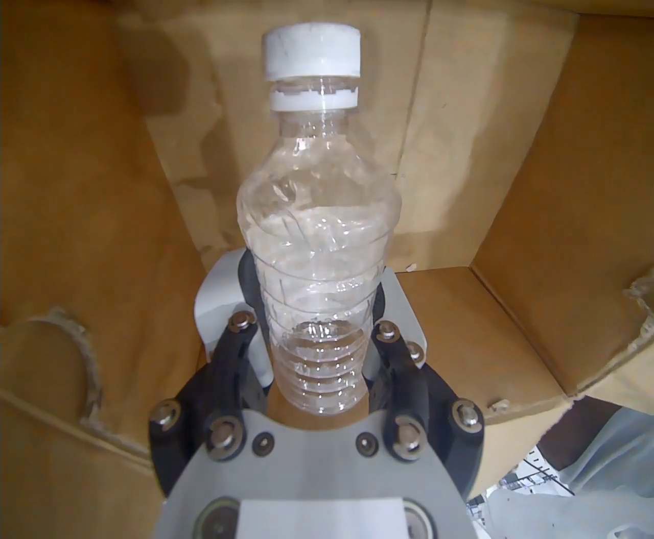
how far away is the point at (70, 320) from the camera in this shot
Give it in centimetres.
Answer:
9.0 centimetres.
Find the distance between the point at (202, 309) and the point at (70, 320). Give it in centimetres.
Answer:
5.0 centimetres.
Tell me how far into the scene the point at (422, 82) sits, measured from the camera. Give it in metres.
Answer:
0.154 metres.
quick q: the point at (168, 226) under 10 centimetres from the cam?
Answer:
No.
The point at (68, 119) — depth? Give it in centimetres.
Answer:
9.3 centimetres.
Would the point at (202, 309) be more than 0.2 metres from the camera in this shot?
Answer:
No.
